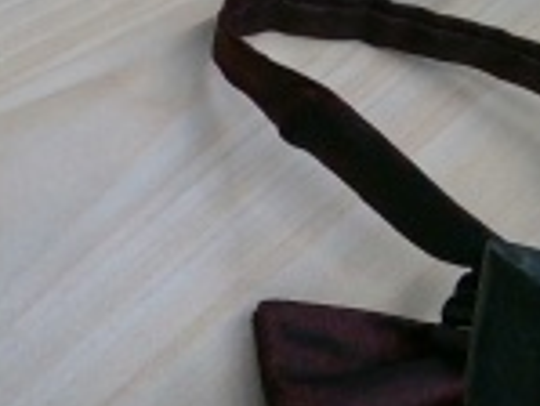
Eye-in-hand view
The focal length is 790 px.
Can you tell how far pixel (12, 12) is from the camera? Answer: 0.209 metres.
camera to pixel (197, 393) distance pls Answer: 0.164 metres.
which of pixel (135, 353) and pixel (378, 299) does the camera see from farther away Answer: Pixel (378, 299).
